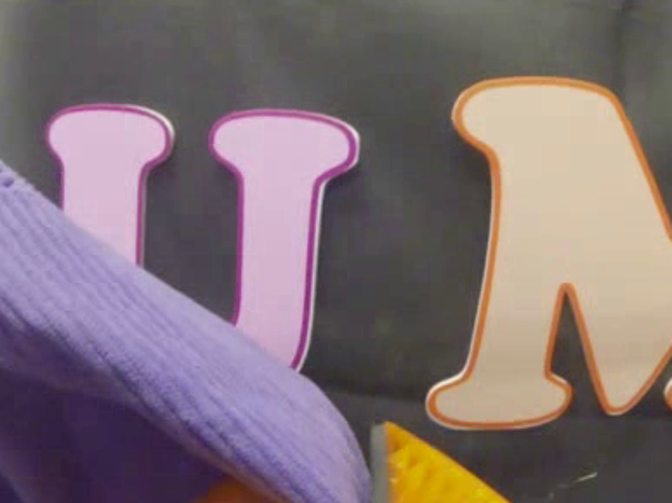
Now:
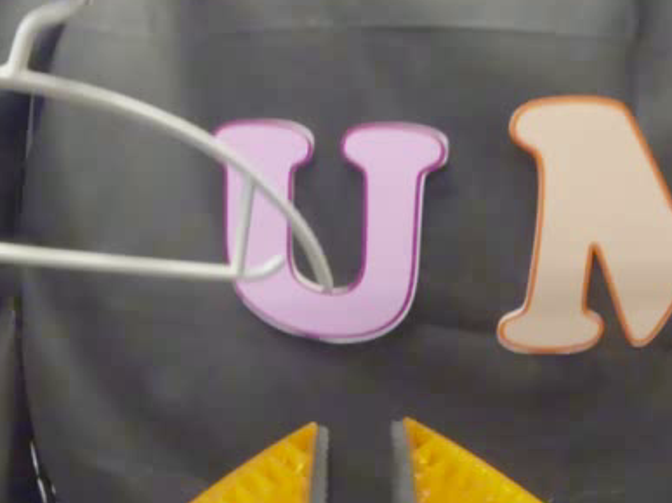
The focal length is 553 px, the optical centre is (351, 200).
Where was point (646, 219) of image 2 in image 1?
[637, 248]
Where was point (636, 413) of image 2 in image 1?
[609, 495]
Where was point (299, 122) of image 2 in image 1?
[156, 108]
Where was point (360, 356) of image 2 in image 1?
hidden
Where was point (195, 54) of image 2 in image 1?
[41, 19]
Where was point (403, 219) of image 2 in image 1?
[294, 243]
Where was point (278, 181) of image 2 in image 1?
[124, 187]
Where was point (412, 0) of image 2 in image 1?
out of view
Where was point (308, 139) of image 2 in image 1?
[166, 131]
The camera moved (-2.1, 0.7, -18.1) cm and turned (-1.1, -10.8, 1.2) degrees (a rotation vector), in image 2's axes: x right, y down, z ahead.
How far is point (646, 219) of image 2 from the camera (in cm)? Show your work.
In image 1: (637, 248)
Lens distortion: too large to triangulate
Estimated depth ≈ 50.7 cm
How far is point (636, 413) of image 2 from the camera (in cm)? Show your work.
In image 1: (609, 495)
Lens distortion: too large to triangulate
Estimated depth ≈ 51.0 cm
